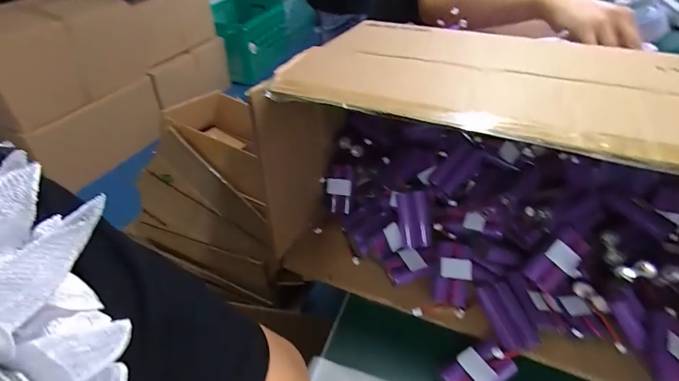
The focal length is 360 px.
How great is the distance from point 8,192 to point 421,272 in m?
0.35

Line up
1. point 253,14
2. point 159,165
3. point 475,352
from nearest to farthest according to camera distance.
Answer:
1. point 475,352
2. point 159,165
3. point 253,14

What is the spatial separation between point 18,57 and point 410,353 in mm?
1647

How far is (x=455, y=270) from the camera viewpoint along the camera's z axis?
0.38 metres

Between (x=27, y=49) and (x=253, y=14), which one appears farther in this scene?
(x=253, y=14)

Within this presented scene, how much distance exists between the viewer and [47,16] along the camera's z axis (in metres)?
1.26

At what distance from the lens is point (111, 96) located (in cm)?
137.9

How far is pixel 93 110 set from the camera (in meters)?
1.42

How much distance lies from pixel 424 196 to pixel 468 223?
62 mm

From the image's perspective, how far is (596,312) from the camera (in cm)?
35.4

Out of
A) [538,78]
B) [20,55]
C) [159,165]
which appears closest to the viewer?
[538,78]

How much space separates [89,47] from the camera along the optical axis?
4.214 feet

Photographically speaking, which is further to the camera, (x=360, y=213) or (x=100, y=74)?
(x=100, y=74)

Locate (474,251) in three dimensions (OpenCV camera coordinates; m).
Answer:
(0.148, 0.067, 0.396)

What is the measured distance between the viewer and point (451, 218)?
43.6 centimetres

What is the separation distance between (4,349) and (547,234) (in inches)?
16.78

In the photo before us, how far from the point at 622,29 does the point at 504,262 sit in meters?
0.37

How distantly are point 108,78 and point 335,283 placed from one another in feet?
4.47

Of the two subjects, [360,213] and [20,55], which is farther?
[20,55]

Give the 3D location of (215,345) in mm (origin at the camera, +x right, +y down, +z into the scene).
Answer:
(-80, 100, 232)

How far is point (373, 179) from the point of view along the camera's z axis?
1.539 ft

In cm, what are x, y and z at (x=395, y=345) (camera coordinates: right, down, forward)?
(5.6, 15.4, 35.7)

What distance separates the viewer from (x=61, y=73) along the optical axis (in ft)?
4.33
